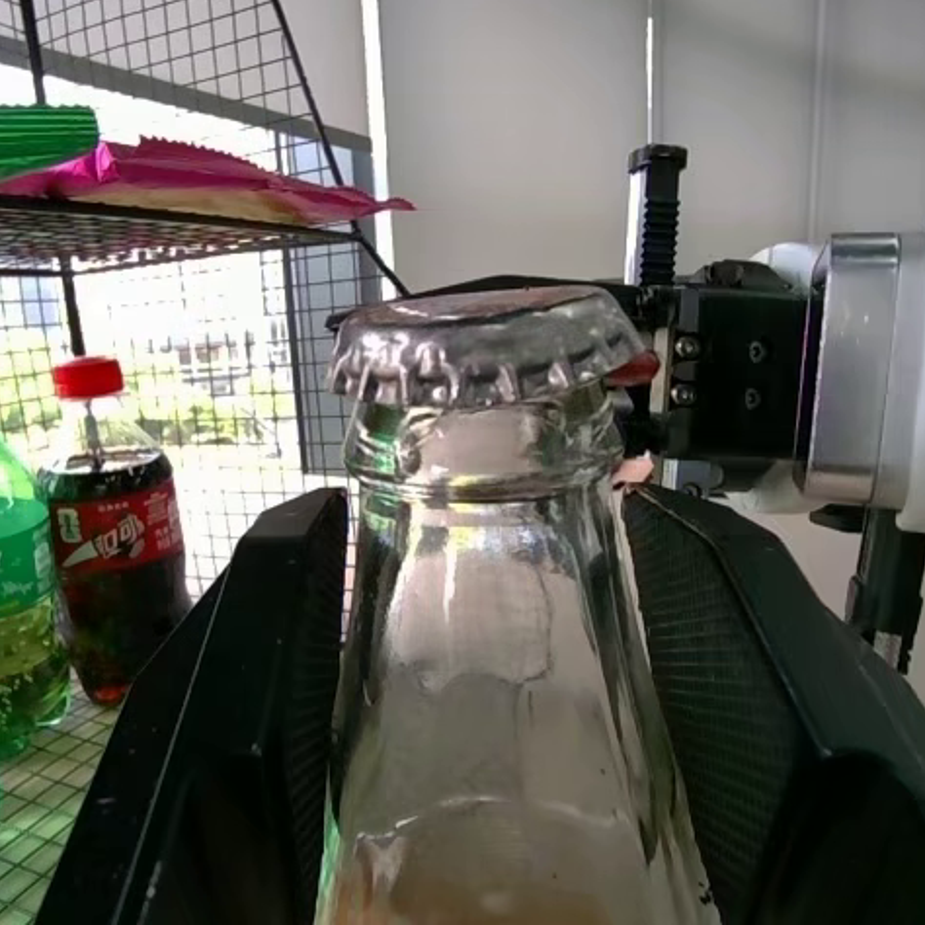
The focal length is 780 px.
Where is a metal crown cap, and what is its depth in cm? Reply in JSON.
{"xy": [498, 348], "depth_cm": 8.1}
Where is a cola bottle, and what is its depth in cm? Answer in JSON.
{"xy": [108, 481], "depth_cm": 33.6}
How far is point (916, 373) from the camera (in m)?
0.127
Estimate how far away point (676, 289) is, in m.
0.159
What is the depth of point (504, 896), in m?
0.077
